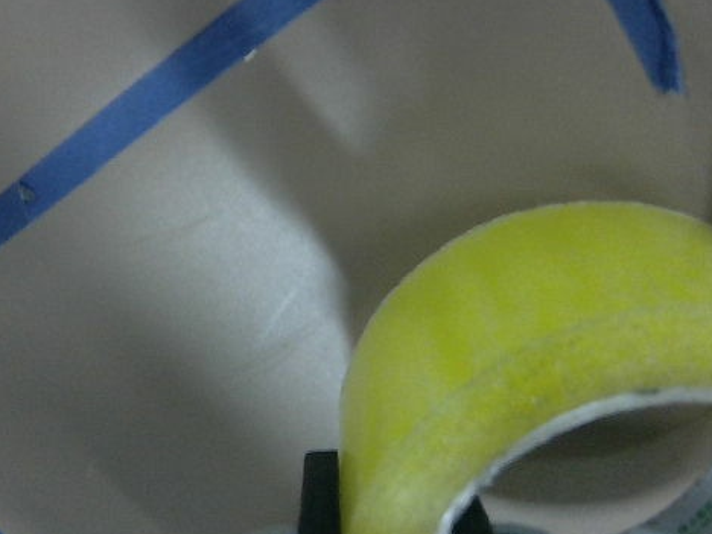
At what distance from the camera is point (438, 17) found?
14.5 centimetres

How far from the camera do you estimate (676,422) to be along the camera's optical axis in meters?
0.18

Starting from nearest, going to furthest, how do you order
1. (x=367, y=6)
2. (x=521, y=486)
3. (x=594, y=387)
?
1. (x=594, y=387)
2. (x=367, y=6)
3. (x=521, y=486)

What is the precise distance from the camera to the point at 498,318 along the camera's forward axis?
113mm

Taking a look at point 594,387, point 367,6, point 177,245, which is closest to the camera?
point 594,387

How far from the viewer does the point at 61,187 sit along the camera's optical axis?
16.8 centimetres

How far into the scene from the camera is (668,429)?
0.605 ft

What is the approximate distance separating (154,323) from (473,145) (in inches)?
3.70

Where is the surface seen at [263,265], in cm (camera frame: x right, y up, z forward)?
(-2.3, 0.0, 17.5)

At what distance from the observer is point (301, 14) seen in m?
0.15

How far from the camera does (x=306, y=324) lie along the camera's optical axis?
182 mm

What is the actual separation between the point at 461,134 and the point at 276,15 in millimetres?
48

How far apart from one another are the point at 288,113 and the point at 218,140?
0.058 ft

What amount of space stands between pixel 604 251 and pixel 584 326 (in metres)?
0.02

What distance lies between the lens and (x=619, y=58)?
14.7cm

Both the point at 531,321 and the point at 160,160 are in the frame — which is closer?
the point at 531,321

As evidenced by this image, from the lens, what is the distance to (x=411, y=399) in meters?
0.11

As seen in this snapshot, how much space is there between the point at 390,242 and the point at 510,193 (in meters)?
0.03

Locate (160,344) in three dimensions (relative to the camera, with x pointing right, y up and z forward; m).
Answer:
(-0.052, -0.021, 0.188)

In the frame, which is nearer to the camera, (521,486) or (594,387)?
(594,387)

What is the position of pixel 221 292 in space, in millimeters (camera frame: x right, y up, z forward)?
(-34, -7, 180)

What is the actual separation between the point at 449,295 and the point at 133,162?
0.279 ft
